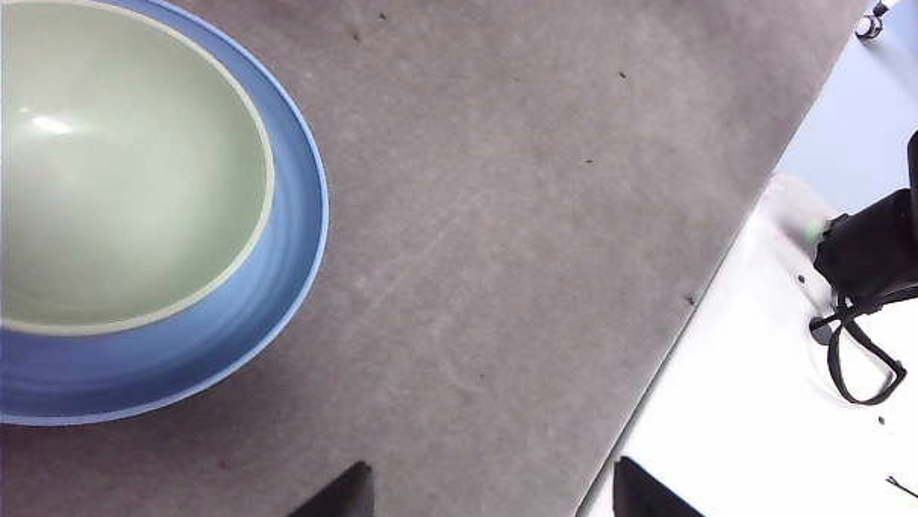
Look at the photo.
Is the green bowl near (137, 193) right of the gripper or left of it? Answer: left
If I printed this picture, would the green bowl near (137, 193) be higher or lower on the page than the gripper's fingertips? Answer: higher
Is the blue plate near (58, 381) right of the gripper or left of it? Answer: left
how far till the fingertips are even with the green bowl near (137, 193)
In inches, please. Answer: approx. 7 inches
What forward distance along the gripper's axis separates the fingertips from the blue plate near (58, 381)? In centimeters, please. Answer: approx. 11 centimeters
